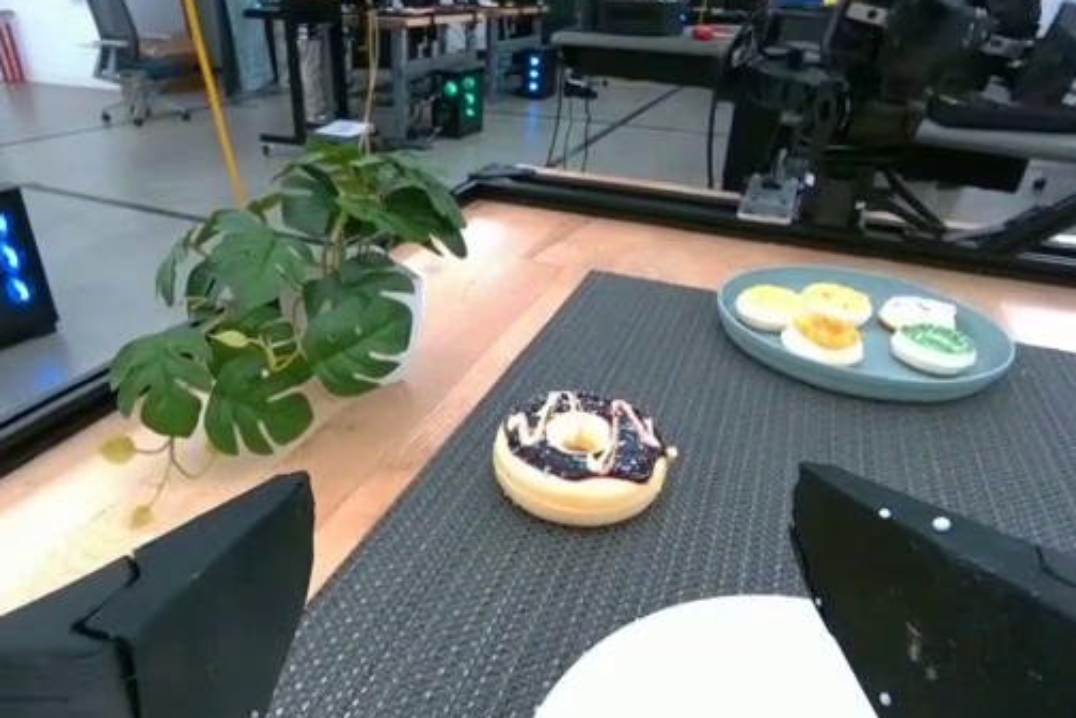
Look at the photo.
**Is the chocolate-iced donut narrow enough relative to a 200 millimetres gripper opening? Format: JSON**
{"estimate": true}

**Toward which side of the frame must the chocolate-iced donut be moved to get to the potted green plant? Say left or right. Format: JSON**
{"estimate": "left"}

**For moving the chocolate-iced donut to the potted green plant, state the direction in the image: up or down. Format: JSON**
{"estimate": "up"}

